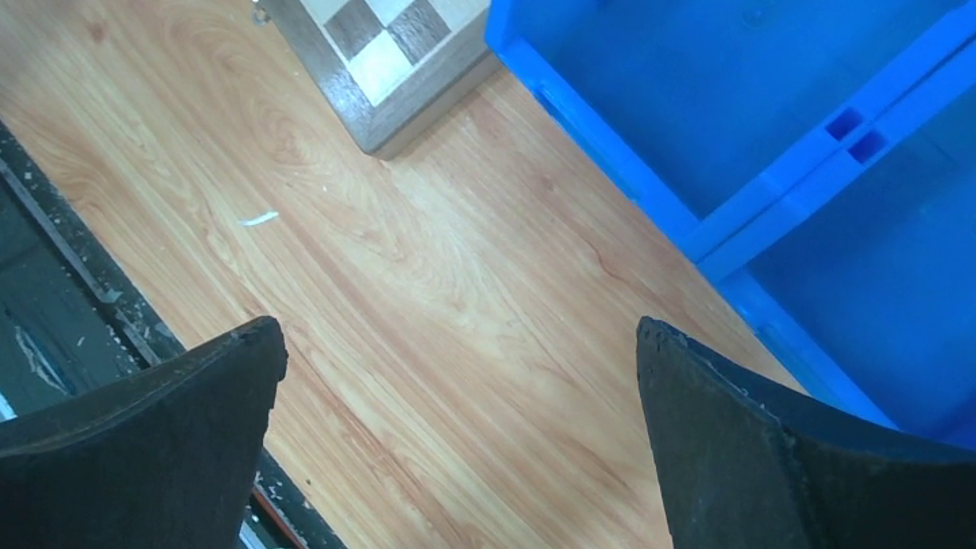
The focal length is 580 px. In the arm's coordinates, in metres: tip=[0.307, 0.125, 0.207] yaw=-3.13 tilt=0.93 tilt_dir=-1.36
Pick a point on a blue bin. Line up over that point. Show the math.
Blue bin: at (857, 119)
Going straight down, the gripper lands at: (558, 305)
Offset right in the image ≈ 0.118 m
Offset up in the image ≈ 0.069 m
Image right, in the arm's axes = (cos(yaw), sin(yaw)) = (cos(-3.13), sin(-3.13)) = (-1.000, -0.012)
Image up, in the arm's axes = (-sin(yaw), cos(yaw)) = (0.012, -1.000)
Move = offset right × image right + offset up × image up = 0.118 × (-1.000, -0.012) + 0.069 × (0.012, -1.000) = (-0.117, -0.070) m
New position = tip + move = (0.307, 0.125) + (-0.117, -0.070) = (0.190, 0.055) m
Length of the move = √((-0.117)² + (-0.070)²) = 0.136 m
Already lined up (within 0.02 m)? 0.136 ≥ 0.02, so no
